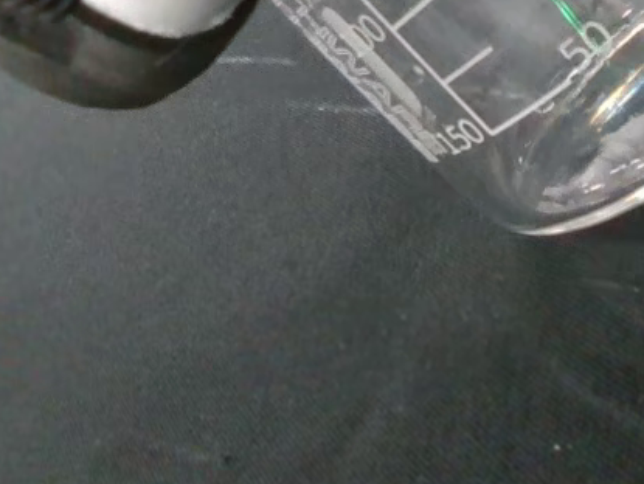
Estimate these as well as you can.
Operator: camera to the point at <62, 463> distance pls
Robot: 7.8in
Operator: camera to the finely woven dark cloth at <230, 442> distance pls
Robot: 6.7in
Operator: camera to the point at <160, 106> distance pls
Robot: 11.0in
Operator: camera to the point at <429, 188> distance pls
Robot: 7.1in
